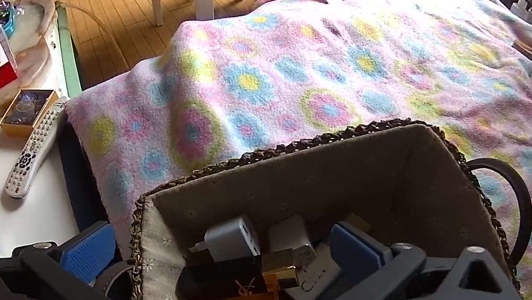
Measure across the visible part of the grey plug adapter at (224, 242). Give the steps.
Physical size: about 2.7 cm
Edge pixels: (220, 223), (228, 259)
Size in the image = sqrt((228 - 220)^2 + (259 - 223)^2) = 37 px
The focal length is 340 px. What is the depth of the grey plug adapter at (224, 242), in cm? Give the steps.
Distance from the camera = focal length * physical size / size in the image = 340 * 2.7 / 37 = 24.8 cm
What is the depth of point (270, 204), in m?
0.25
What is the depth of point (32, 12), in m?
0.73
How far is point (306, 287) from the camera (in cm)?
23.4
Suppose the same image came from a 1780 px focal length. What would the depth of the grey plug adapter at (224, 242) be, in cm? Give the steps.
Distance from the camera = focal length * physical size / size in the image = 1780 * 2.7 / 37 = 129.9 cm
